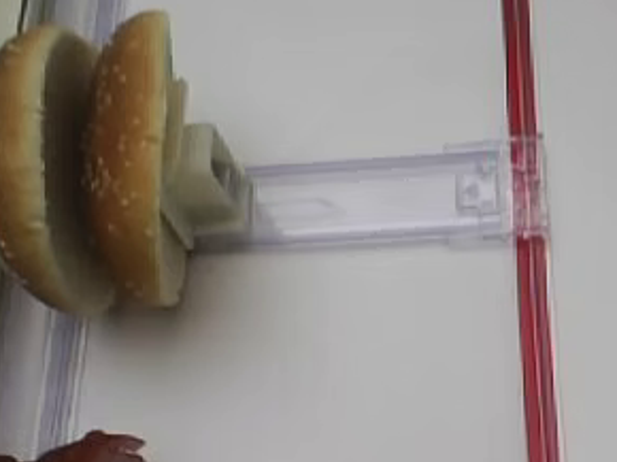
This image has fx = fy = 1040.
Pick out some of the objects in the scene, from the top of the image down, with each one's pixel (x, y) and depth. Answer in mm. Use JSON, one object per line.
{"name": "sesame burger bun", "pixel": [135, 124], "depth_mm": 297}
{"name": "clear plastic rail", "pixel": [471, 192], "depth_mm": 372}

